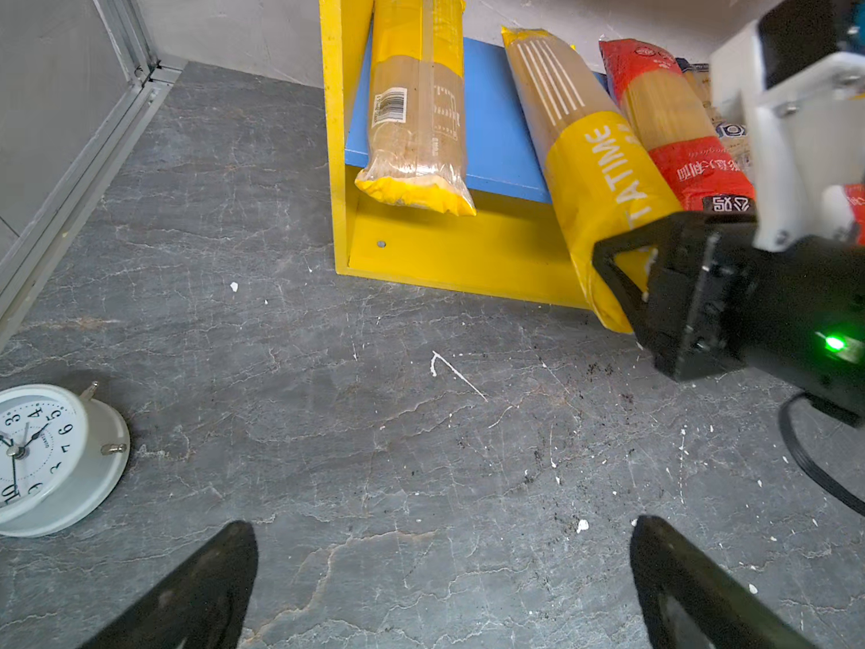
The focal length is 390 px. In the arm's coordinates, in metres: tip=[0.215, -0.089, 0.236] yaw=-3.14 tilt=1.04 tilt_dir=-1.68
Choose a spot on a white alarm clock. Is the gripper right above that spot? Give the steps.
White alarm clock: at (15, 459)
Where the gripper would land: (382, 575)
Gap right in the image ≈ -0.234 m
Gap up in the image ≈ 0.056 m
Image right, in the arm's axes = (cos(yaw), sin(yaw)) = (cos(-3.14), sin(-3.14)) = (-1.000, -0.002)
Image up, in the arm's axes = (-sin(yaw), cos(yaw)) = (0.002, -1.000)
Move = gap right × image right + gap up × image up = -0.234 × (-1.000, -0.002) + 0.056 × (0.002, -1.000) = (0.234, -0.056) m
New position = tip + move = (0.215, -0.089) + (0.234, -0.056) = (0.449, -0.145) m
Length of the move = √(0.234² + (-0.056)²) = 0.241 m
Lined up (within 0.02 m)? 0.241 ≥ 0.02, so no
